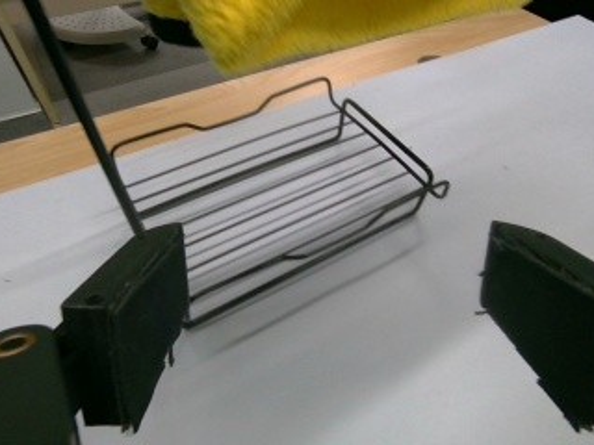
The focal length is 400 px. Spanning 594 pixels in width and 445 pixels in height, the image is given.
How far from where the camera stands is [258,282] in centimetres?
27.3

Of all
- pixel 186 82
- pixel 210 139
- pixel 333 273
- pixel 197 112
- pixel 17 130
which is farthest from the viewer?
pixel 186 82

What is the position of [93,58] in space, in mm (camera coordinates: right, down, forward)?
(-808, -653, 1571)

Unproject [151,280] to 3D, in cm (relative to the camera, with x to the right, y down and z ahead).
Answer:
(-2.7, 1.1, 7.5)

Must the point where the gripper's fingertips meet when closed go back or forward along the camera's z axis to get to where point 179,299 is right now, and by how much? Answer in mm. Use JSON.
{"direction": "back", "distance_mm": 25}

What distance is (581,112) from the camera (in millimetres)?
427

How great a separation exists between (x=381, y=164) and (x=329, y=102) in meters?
0.100

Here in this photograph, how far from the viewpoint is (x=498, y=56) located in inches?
19.47

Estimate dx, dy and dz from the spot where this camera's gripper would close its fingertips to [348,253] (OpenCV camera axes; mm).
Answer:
(28, 16, 181)

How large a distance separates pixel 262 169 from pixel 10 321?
20.9cm

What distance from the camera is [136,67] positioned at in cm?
154.2

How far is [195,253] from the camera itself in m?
0.287

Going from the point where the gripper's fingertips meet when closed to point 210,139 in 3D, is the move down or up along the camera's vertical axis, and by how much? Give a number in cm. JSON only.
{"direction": "up", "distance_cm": 8.3}

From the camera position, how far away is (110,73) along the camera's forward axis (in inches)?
59.44

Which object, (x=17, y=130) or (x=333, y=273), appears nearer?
(x=333, y=273)

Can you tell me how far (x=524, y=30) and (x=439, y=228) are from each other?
45.3 centimetres

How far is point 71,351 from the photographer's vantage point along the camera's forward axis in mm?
65

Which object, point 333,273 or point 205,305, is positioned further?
point 333,273

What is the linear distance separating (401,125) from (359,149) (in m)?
0.061

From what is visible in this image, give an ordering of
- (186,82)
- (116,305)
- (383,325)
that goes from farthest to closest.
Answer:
(186,82)
(383,325)
(116,305)

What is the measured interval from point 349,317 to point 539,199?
0.203 metres

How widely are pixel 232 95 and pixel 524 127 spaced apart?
1.005 feet

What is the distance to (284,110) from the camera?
1.321ft

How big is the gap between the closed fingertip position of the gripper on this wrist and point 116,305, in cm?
6.2

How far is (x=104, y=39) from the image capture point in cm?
150.0

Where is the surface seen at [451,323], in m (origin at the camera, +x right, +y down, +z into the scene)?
(0.100, 0.066, 0.261)

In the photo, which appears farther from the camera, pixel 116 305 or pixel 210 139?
pixel 210 139
